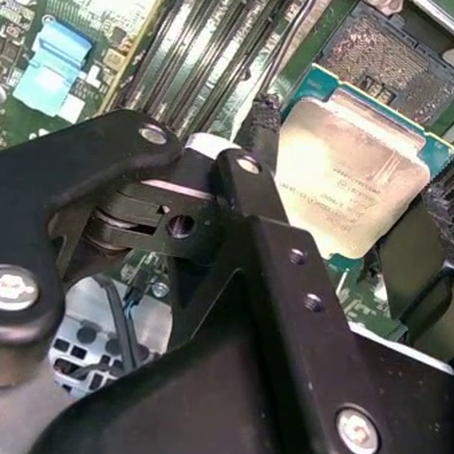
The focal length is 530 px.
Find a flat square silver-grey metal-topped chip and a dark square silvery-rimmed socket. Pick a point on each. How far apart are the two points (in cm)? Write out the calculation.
Flat square silver-grey metal-topped chip: pixel (348, 174), depth ≈ 14.4 cm
Dark square silvery-rimmed socket: pixel (402, 59), depth ≈ 18.8 cm
Gap across the image ≈ 5.0 cm
Depth gap = 18.8 − 14.4 = 4.4 cm
Total distance = √(gap across the image² + depth gap²) = √(5.0² + 4.4²) = 6.7 cm
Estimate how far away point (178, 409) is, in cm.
6.0
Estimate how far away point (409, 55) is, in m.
0.19
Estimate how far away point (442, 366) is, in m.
0.09
